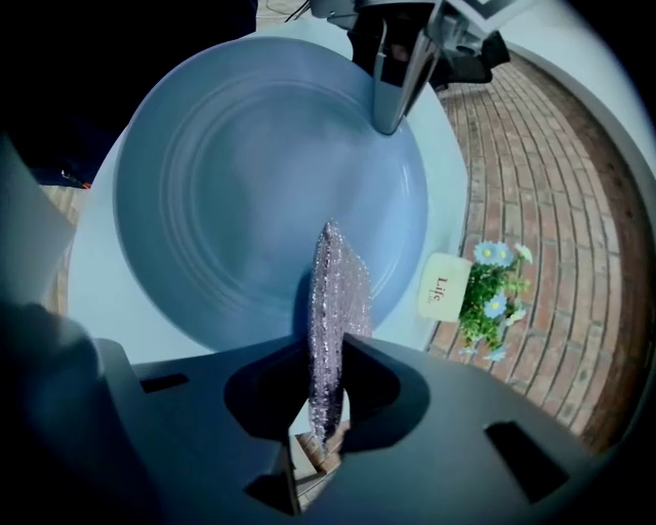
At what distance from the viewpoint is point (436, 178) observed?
0.804ft

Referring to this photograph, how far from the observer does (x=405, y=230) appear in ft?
0.55

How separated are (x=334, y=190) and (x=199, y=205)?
0.333 feet

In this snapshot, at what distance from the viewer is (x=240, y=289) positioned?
92 millimetres

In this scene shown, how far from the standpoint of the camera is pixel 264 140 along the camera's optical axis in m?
0.09

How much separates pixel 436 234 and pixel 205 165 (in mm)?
345

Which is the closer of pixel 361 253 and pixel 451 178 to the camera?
pixel 361 253

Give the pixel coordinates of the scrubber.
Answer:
(334, 288)

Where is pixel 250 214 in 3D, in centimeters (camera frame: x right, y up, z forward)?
(-5.2, 2.9, 9.4)

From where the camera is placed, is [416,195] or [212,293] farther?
[416,195]

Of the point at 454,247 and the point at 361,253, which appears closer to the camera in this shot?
the point at 361,253

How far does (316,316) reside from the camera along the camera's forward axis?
0.09 meters

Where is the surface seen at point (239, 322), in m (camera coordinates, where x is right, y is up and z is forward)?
(-0.057, -0.040, 0.086)

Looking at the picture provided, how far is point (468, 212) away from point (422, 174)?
0.44 meters

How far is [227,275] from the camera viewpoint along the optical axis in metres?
0.09

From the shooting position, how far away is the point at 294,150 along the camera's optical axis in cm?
10.3

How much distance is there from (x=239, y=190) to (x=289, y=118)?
0.231ft

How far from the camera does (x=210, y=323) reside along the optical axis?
7.3 centimetres
